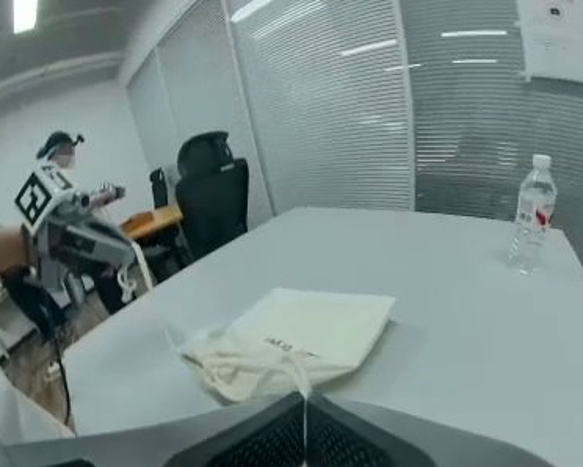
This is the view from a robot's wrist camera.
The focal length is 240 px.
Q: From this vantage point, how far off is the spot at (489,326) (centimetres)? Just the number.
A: 27.0
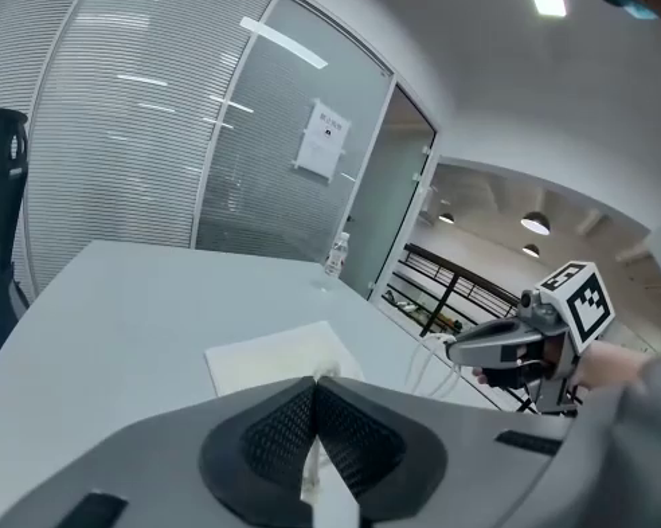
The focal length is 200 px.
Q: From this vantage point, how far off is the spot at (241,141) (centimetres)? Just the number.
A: 105.1
